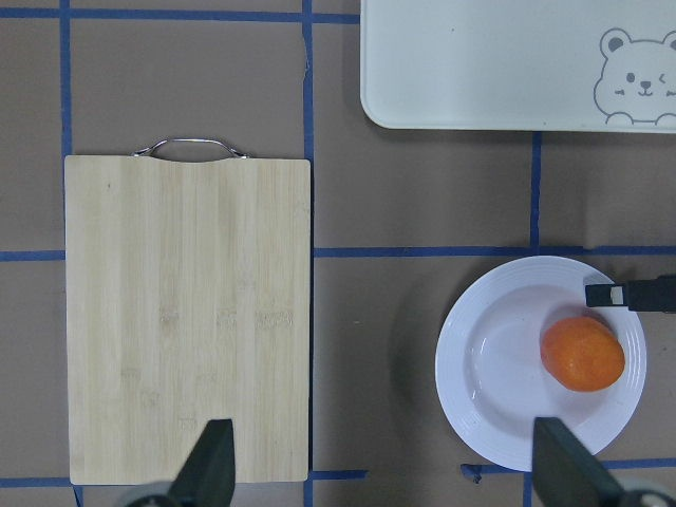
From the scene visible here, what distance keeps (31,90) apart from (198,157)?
177mm

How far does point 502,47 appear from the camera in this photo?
508mm

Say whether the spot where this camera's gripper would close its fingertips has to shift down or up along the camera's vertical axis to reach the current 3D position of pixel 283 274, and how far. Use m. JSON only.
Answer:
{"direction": "up", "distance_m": 0.037}

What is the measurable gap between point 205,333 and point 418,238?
241mm

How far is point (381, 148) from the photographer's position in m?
0.509

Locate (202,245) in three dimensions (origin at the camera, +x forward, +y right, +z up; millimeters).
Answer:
(489, -141, 7)

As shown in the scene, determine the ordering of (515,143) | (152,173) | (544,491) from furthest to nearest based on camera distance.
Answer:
(515,143)
(152,173)
(544,491)

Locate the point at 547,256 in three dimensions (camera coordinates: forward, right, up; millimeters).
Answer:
(528, 221, -4)

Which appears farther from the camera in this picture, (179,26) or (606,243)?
(606,243)

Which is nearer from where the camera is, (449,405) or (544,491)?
(544,491)

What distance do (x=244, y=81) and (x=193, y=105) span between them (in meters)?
0.056

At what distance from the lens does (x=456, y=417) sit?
0.500 metres

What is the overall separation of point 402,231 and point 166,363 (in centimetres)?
27.8

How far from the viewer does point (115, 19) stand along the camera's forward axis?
48.6 cm

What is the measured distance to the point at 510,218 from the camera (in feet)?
1.716

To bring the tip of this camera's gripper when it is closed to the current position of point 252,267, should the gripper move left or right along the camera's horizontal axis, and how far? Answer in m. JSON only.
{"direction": "left", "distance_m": 0.102}

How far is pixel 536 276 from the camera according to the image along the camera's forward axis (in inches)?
19.58

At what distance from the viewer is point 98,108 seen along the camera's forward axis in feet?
1.605

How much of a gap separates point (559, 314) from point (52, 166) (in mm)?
544

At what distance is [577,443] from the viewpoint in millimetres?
128

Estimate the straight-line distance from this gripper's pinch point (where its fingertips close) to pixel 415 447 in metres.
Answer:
0.405

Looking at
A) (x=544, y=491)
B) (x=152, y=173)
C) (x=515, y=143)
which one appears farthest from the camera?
(x=515, y=143)

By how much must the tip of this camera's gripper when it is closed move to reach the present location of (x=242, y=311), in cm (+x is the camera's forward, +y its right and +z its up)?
(33.5, -11.3, -0.1)

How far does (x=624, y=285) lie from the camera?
446 mm

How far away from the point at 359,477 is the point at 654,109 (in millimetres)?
508

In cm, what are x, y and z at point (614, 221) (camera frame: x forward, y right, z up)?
(53.0, 29.5, 3.4)
